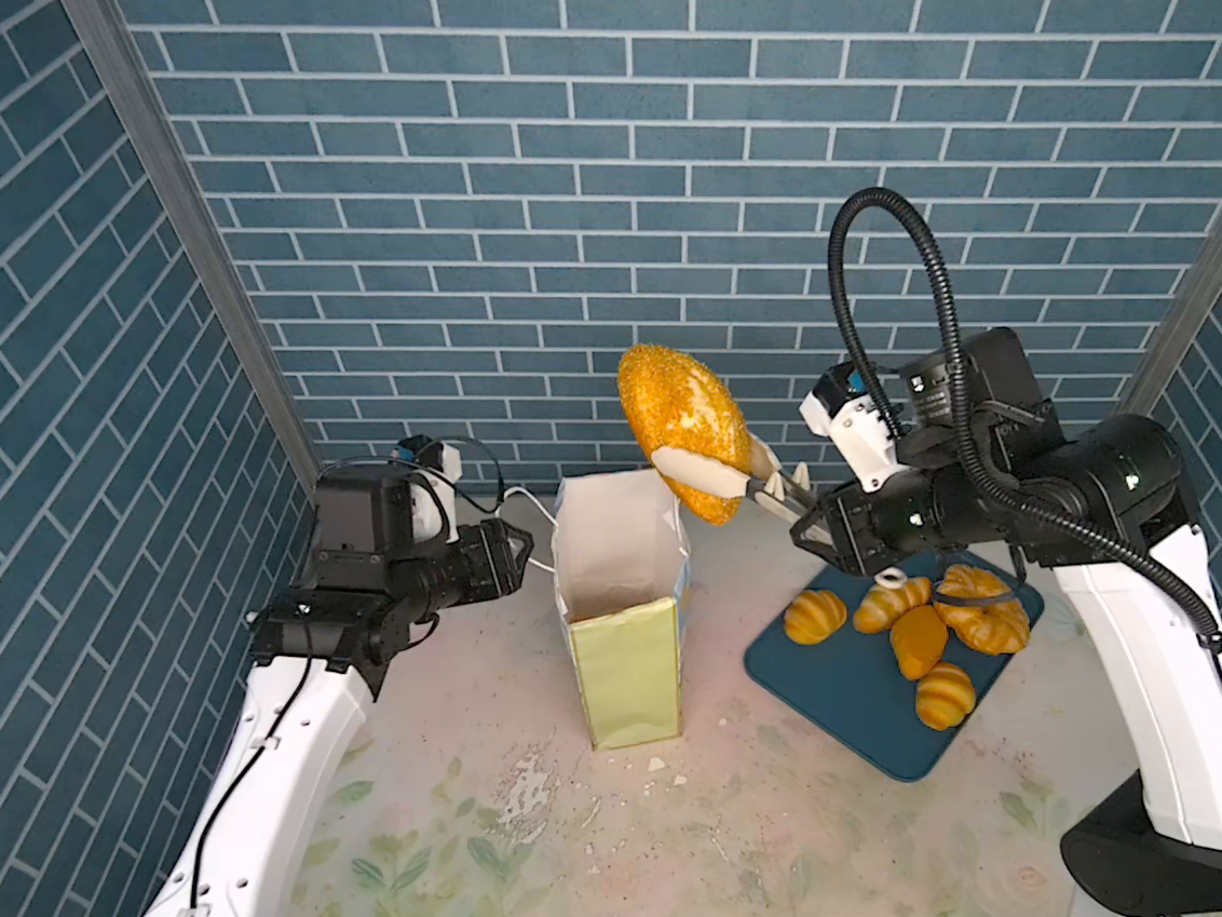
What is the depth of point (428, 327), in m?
1.06
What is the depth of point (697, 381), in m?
0.71
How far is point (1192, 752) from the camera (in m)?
0.43
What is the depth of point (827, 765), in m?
0.96
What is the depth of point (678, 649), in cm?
84.5
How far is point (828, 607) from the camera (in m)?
1.06
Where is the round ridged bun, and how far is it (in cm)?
(814, 618), 104.8 cm
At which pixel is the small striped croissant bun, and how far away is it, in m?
(947, 693), 0.978 m
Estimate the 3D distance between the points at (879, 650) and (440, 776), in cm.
57.6
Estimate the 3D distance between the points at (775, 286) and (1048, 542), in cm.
67.9
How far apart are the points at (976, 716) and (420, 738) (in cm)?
69.3
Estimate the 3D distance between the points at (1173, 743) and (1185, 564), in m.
0.10
